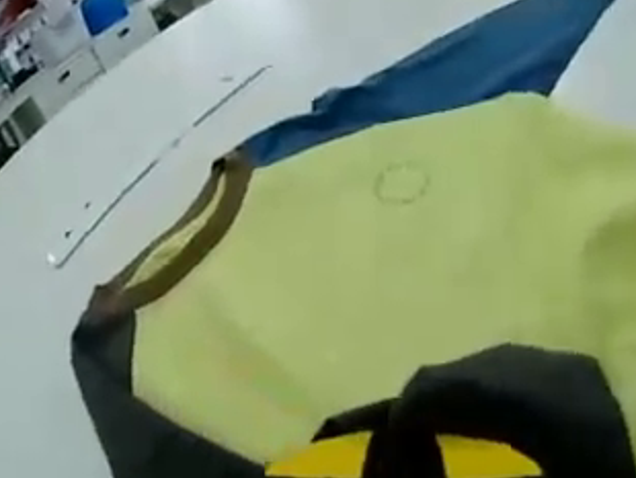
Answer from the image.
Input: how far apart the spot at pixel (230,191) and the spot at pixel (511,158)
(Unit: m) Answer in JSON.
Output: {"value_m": 0.171}
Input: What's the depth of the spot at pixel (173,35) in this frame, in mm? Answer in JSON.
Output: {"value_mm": 815}
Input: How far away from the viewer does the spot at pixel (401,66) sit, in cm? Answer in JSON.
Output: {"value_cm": 32.7}
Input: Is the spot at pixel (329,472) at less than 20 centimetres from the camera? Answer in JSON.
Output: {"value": true}
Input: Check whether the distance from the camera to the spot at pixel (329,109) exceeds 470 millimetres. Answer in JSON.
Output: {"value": false}
